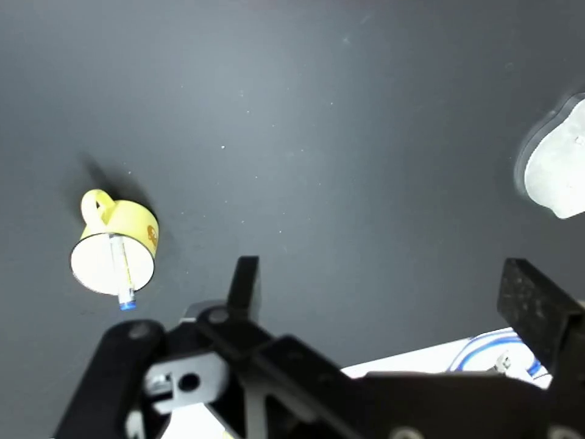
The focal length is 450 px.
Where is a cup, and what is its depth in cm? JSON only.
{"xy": [133, 222], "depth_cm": 54.4}
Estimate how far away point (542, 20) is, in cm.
53.9
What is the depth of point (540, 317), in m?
0.133
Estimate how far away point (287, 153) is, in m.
0.582
